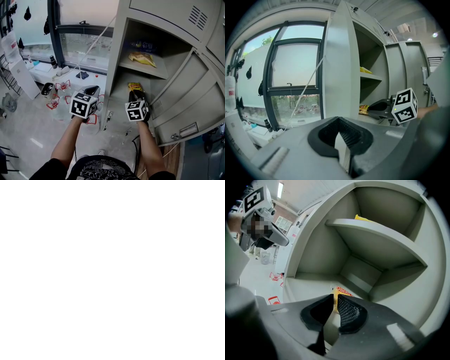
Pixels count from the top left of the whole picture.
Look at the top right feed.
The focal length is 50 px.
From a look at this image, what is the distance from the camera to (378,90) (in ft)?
0.974

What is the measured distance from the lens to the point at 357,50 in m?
0.119

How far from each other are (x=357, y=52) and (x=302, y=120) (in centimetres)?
131.7

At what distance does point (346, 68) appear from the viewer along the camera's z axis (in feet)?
0.450

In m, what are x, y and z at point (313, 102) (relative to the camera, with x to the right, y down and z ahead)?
(-0.482, 0.239, 0.948)

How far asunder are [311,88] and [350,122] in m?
0.744

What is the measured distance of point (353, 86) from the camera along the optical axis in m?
0.119

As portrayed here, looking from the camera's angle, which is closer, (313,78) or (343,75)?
(343,75)

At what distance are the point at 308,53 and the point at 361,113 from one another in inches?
40.03

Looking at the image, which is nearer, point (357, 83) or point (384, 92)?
point (357, 83)

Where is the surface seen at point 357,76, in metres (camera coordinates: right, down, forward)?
(0.045, -0.033, 0.121)

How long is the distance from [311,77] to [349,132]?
498 millimetres

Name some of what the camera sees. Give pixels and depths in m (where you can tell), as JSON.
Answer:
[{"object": "packet", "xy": [364, 110], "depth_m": 0.260}, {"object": "window", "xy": [295, 69]}]

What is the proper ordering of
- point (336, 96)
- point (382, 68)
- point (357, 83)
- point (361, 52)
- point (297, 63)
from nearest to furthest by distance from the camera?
1. point (357, 83)
2. point (336, 96)
3. point (382, 68)
4. point (361, 52)
5. point (297, 63)

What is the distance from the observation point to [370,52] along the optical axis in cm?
31.9

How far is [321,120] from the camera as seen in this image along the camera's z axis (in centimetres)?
8.6

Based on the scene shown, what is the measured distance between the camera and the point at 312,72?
2.396 feet

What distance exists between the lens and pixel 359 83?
0.126 meters
